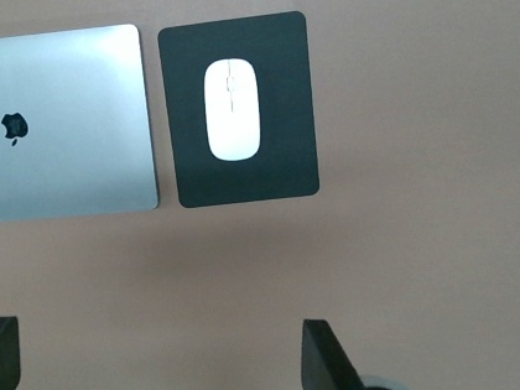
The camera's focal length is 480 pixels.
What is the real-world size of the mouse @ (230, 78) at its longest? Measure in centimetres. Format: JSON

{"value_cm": 11.5}

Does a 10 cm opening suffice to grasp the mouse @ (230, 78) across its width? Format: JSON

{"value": true}

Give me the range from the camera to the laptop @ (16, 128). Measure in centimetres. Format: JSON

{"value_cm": 55.2}

